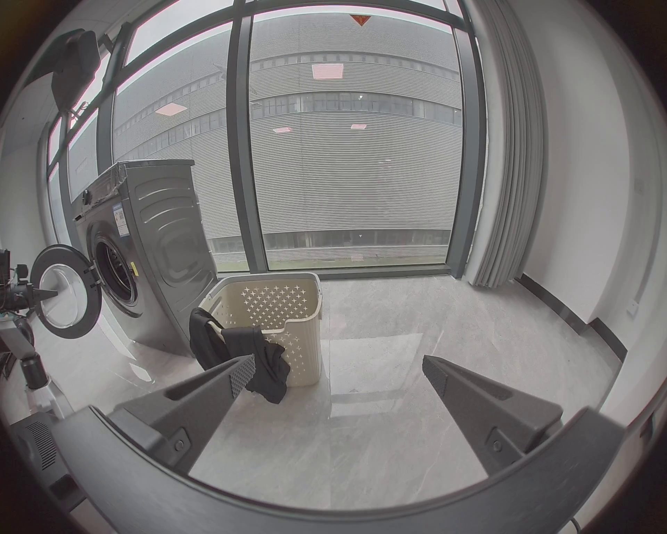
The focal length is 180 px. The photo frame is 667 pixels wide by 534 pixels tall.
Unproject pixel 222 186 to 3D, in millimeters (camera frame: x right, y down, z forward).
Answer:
(-722, -520, 1004)

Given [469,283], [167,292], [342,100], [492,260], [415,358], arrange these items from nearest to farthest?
[167,292], [415,358], [342,100], [492,260], [469,283]

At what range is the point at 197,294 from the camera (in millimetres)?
710

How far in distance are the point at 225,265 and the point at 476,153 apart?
1.94 meters

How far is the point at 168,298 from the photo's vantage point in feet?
1.76

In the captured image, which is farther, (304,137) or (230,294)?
(304,137)

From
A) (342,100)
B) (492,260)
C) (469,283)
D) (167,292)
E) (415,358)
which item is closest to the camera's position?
(167,292)

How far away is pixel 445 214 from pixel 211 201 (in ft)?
5.46

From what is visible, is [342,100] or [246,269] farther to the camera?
[246,269]

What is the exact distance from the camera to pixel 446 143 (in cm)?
93.7

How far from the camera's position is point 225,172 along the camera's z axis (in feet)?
3.16

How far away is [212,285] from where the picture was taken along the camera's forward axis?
82.8 centimetres

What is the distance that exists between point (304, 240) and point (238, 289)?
668 mm

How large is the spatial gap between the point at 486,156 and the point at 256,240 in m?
1.62

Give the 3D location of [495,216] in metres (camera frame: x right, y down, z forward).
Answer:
(0.984, -0.302, 0.850)

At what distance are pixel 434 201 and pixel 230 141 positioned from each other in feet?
4.41

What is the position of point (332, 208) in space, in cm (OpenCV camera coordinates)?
(-0.8, -37.7, 113.7)

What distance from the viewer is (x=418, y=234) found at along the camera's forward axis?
4.073 feet

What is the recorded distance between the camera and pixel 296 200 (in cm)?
110.0

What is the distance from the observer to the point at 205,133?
2.704 ft

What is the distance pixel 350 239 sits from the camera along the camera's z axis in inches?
48.91

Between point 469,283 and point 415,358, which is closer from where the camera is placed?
point 415,358

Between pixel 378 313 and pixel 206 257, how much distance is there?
37.06 inches
